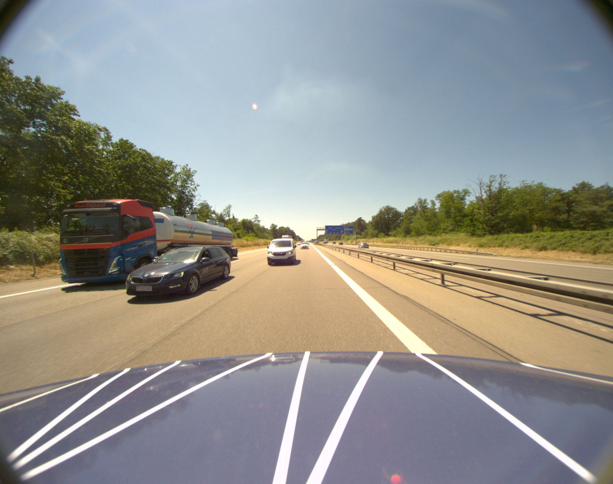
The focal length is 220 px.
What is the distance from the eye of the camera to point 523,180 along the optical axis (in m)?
57.1

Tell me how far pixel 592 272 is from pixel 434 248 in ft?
95.3

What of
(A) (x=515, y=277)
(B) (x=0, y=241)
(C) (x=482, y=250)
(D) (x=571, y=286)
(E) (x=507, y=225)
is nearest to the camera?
(D) (x=571, y=286)

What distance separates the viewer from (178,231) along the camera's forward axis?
12.6 m

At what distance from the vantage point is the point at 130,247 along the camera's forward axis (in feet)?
29.6

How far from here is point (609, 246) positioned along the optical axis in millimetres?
18038

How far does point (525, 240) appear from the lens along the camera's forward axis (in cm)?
2581

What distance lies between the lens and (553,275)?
34.2ft

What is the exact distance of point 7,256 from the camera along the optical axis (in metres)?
11.2

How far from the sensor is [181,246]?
13.2 m

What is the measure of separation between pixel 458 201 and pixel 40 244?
75023 millimetres

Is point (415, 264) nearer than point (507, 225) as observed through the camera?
Yes

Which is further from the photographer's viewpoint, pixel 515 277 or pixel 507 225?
pixel 507 225

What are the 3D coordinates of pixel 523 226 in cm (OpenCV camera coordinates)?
(5272, -431, 5258)

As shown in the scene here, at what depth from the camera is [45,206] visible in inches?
990

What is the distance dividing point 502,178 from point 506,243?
35254 mm

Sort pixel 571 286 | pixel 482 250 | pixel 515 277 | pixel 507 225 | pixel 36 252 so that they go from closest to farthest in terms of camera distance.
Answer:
pixel 571 286 → pixel 515 277 → pixel 36 252 → pixel 482 250 → pixel 507 225

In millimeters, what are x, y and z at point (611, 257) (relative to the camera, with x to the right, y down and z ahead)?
(24215, 1053, 17138)

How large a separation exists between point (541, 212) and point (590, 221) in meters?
12.3

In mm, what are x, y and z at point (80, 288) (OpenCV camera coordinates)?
(-9372, 1828, 8872)

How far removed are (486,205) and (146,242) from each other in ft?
215

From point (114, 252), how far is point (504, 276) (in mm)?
16855

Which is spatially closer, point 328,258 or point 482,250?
point 328,258
